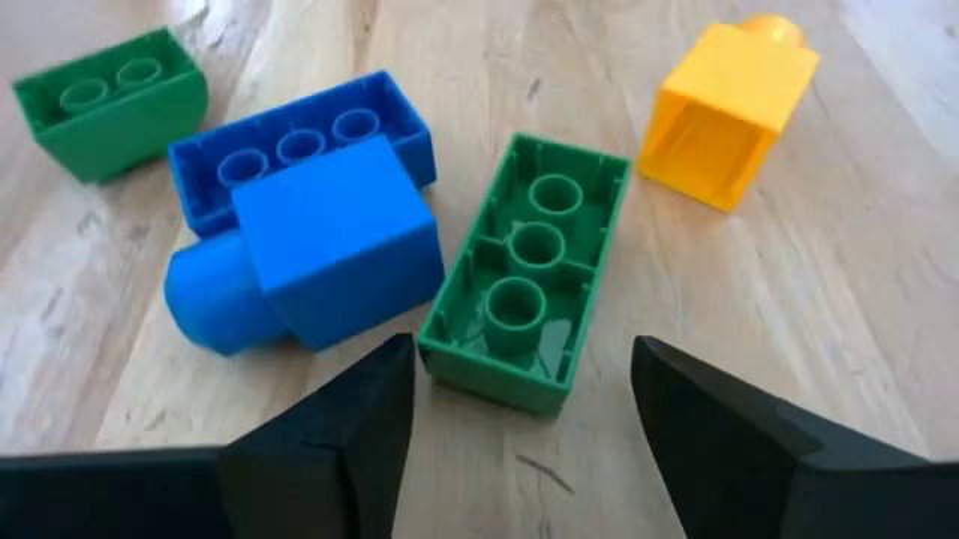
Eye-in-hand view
Cropping steadily from the right border, which object starts losing pixels first: the long green plastic brick at (511,252) or the yellow plastic brick at (730,92)? Answer: The yellow plastic brick
If I stand where the camera is, which way do I move my hand to go from the long green plastic brick at (511,252) to the yellow plastic brick at (730,92), right or left? Answer: Right
